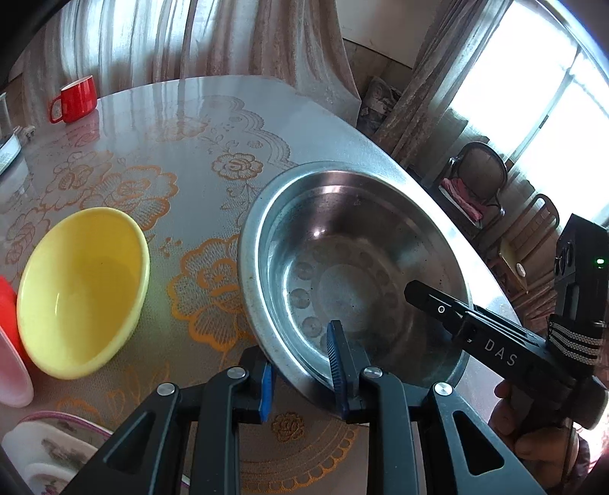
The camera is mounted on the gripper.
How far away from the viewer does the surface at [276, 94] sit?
approx. 410 mm
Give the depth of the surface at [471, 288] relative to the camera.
approx. 241 mm
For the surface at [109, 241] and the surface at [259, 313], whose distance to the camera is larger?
the surface at [109, 241]
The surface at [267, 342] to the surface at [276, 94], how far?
approx. 519 mm
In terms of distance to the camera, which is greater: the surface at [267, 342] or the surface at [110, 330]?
the surface at [110, 330]
